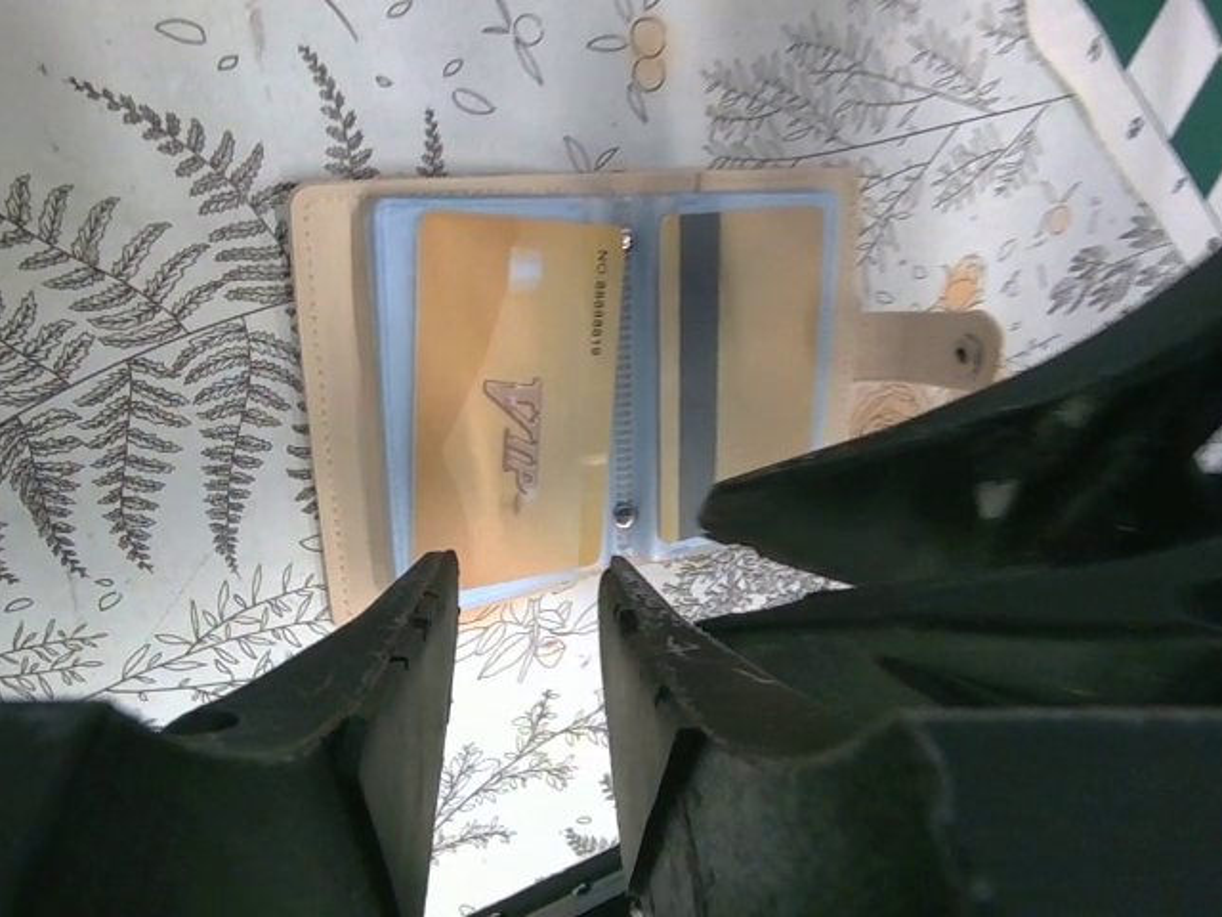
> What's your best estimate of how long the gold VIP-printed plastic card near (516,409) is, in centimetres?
8.7
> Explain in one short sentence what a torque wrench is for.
A torque wrench tightens a fastener to a specific, set amount of torque.
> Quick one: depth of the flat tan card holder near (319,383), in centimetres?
18.3
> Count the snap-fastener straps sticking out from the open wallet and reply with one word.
One
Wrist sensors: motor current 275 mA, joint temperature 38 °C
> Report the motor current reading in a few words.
275 mA
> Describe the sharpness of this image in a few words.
Slightly soft and grainy
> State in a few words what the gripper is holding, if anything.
Nothing; its jaws are open
